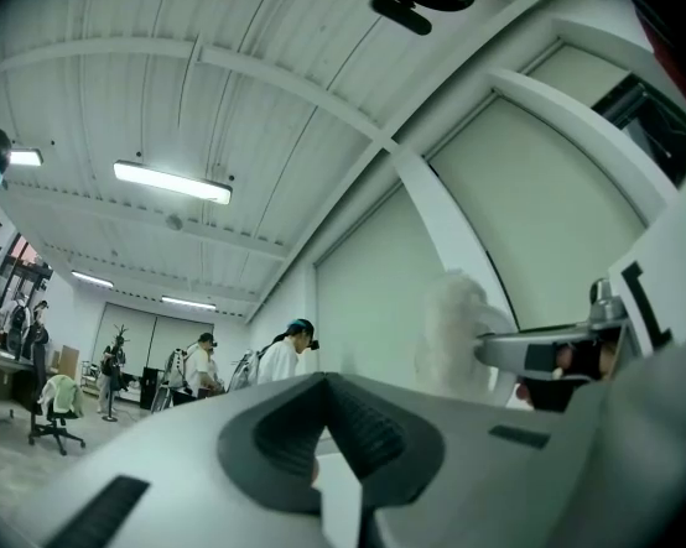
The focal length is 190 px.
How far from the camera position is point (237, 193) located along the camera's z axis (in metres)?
1.78

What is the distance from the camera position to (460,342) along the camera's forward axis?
0.15 meters

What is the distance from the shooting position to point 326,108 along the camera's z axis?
1101mm

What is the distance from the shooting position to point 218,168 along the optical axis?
1488 mm

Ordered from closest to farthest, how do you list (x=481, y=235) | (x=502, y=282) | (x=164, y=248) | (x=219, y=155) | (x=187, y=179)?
(x=502, y=282)
(x=481, y=235)
(x=187, y=179)
(x=219, y=155)
(x=164, y=248)

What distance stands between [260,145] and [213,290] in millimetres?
3164

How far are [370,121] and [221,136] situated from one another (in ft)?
4.22

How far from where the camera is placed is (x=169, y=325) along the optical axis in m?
3.55

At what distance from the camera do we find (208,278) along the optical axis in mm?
3164

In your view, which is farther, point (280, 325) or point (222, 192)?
point (280, 325)

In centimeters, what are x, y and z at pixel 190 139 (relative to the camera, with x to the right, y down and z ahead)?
(-133.8, -123.8, 115.6)

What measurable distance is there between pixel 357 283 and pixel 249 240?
160.7 centimetres

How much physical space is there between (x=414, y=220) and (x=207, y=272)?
3472 mm

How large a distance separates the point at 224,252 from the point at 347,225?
197.9cm

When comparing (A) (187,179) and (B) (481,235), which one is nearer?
(B) (481,235)

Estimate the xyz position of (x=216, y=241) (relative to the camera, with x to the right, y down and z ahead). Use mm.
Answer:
(-1608, -426, 2064)

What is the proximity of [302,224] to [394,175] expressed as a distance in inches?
50.70

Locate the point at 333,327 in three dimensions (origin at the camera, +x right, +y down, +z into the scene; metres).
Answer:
(-0.092, 0.549, 1.867)

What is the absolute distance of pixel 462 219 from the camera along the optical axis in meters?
0.91

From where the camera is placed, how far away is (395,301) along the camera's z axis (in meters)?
1.35

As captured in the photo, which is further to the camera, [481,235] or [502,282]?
[481,235]

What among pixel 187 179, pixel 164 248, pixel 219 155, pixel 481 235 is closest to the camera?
pixel 481 235

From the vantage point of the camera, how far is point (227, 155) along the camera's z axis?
4.583ft
